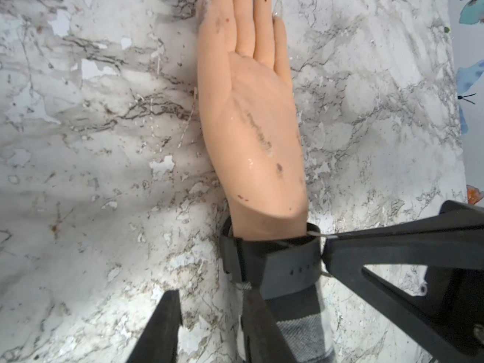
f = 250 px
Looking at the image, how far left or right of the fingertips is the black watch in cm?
3.0 centimetres right
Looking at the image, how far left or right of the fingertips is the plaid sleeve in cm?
4.9 centimetres right
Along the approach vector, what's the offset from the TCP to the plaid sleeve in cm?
2.1 centimetres
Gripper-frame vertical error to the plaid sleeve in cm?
4.0 centimetres down
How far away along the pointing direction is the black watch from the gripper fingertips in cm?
2.4 centimetres
